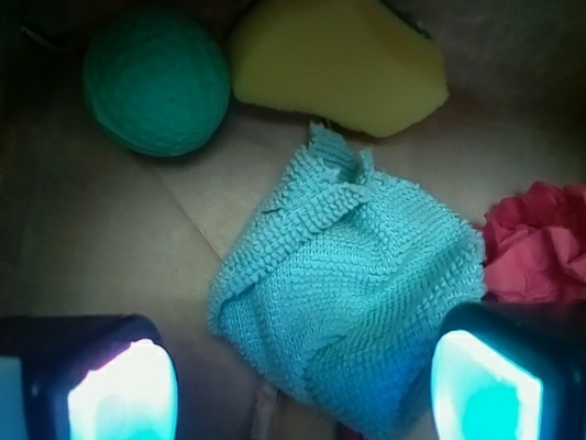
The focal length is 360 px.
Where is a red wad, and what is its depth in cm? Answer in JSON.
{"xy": [559, 244], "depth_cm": 8.5}
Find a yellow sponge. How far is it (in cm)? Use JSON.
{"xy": [335, 51], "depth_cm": 10.4}
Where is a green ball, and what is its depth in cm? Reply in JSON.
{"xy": [155, 83], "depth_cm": 9.4}
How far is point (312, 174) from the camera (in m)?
0.100
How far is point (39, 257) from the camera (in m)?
0.112
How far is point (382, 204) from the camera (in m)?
0.102
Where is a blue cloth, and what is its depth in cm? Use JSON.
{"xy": [346, 287], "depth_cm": 9.9}
